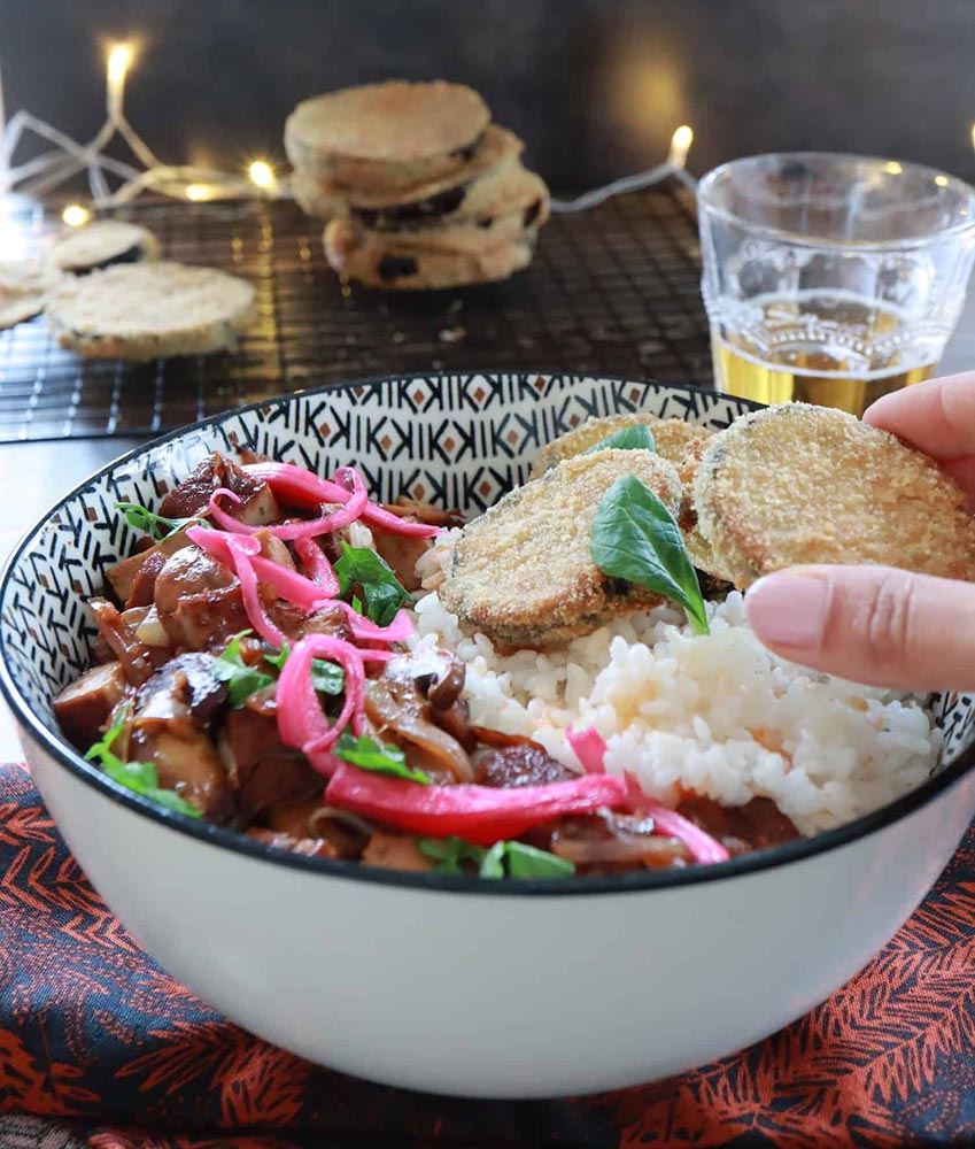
**What's the depth to the breaded eggplant slice located at (x=550, y=555), in centimeters? Digits only.**
37.2

**I'm curious how long the chopped green herb located at (x=645, y=547) is. Answer in centimeters. Digits only.**
3.0

**I need the width of the pickled red onion located at (x=467, y=802). Answer in centimeters. Digits only.**
0.9

**Width across the chopped green herb located at (x=645, y=547), please. Answer in centimeters. Digits only.**
1.5

**dist the breaded eggplant slice located at (x=550, y=555) to the pickled red onion located at (x=467, y=802), in centimeters? Digits only.**
7.2

